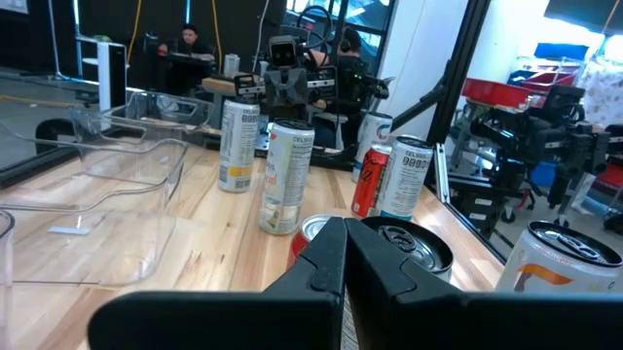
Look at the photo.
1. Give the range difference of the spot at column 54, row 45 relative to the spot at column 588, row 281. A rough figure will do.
It's 345 centimetres deeper.
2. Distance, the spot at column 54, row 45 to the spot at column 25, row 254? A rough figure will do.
Close to 466 centimetres.
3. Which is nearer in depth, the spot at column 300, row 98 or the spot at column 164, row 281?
The closer one is the spot at column 164, row 281.
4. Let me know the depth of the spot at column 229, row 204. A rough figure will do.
42 centimetres or so.
